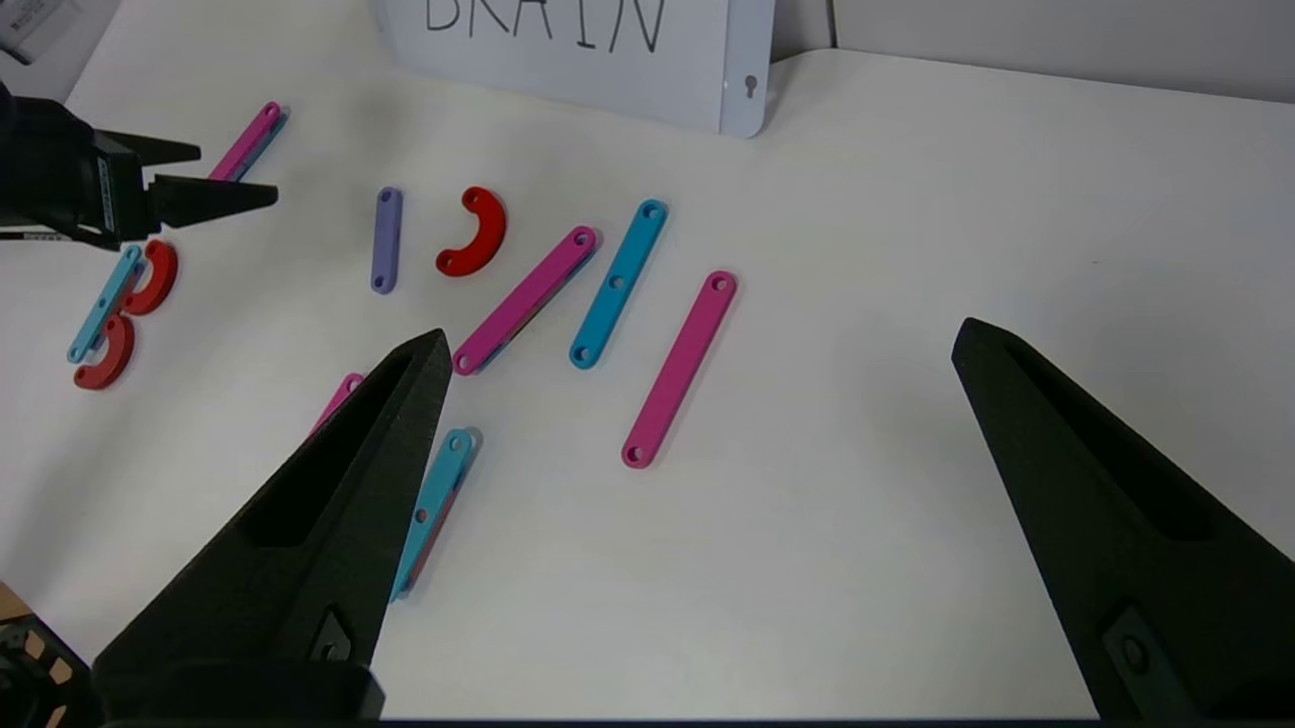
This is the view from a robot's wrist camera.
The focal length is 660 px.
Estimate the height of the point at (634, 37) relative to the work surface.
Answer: 42 mm
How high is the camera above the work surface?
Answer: 366 mm
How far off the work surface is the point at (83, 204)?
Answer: 157 mm
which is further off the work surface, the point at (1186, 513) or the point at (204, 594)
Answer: the point at (204, 594)
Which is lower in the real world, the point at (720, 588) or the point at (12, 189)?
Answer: the point at (720, 588)
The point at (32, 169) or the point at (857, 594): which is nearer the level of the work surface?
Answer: the point at (857, 594)
